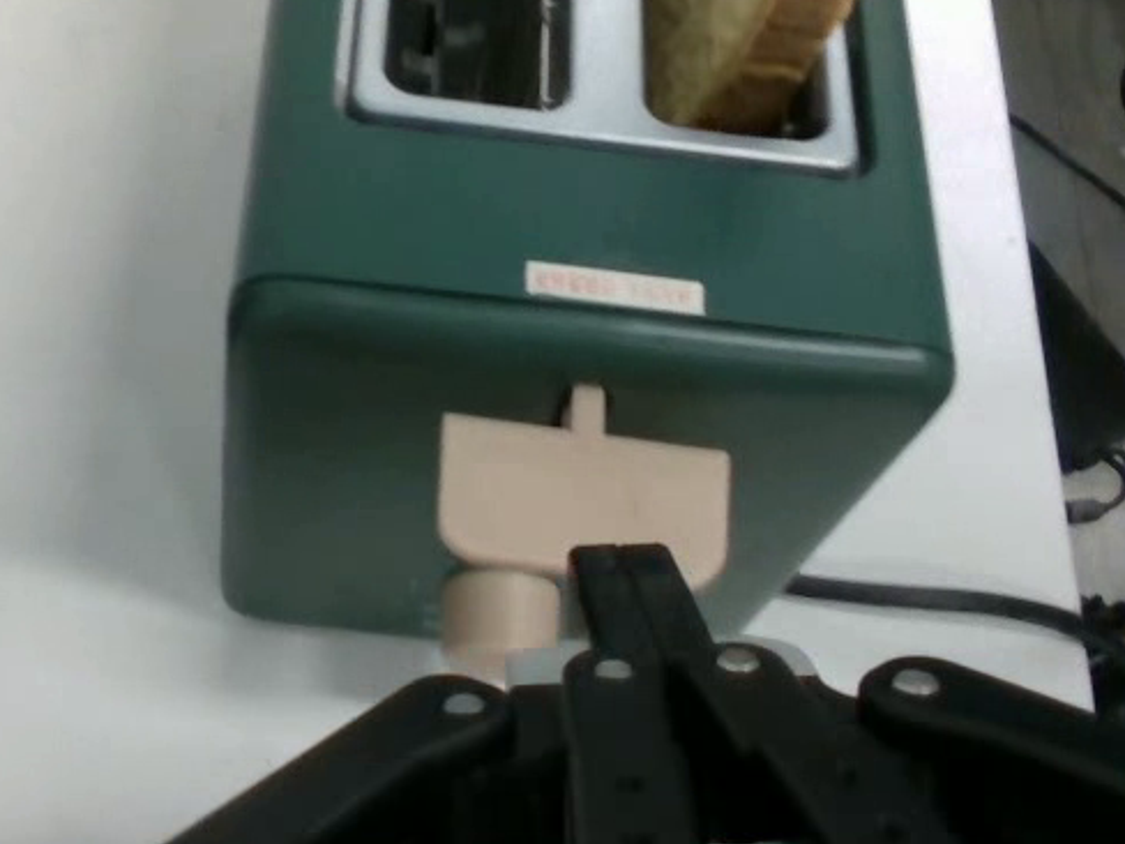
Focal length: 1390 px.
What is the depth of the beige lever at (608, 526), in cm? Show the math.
Actual size ≈ 5.1 cm
Opposite edges: (439, 534), (729, 521)
Apparent size = sqrt((729 - 439)^2 + (534 - 521)^2) = 290 px
Distance = focal length * actual size / apparent size = 1390 * 5.1 / 290 = 24.4 cm
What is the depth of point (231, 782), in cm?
36.3
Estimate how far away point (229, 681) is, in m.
0.38
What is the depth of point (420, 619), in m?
0.36
